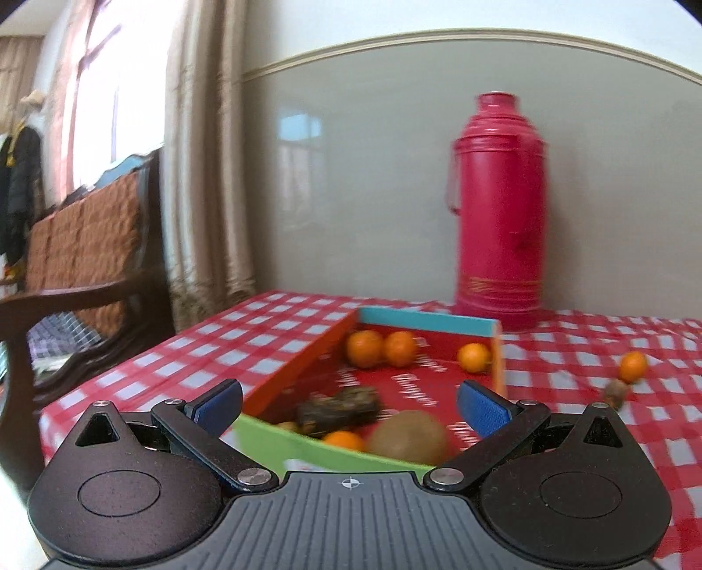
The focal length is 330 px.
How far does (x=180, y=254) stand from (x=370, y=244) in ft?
1.35

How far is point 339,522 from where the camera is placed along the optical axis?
48 millimetres

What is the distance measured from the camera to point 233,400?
121 millimetres

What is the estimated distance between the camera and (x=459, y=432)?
248 millimetres

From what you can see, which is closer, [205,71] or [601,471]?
[601,471]

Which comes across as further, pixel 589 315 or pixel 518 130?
pixel 589 315

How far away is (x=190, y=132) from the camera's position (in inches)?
22.29

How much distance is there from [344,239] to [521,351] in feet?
1.37

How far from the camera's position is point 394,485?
5.9 cm

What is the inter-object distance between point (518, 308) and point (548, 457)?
1.376ft

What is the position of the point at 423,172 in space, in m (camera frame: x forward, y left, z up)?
(0.571, -0.135, 0.245)

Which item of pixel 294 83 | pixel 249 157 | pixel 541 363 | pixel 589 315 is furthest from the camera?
pixel 249 157

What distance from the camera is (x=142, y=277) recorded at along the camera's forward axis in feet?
2.17

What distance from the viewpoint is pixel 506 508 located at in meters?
0.05

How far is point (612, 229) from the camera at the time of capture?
0.46m

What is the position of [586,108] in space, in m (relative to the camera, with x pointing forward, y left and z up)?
(0.409, -0.439, 0.365)

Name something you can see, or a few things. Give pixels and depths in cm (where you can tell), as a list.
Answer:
- loose tangerine (632, 366)
- small tangerine (345, 439)
- shallow cardboard box (303, 368): 28.3 cm
- small brown round fruit (617, 391): 23.0 cm
- brownish round fruit (407, 431): 19.7 cm
- tall pink-red thermos flask (500, 210): 39.9 cm

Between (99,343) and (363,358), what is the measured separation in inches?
26.78
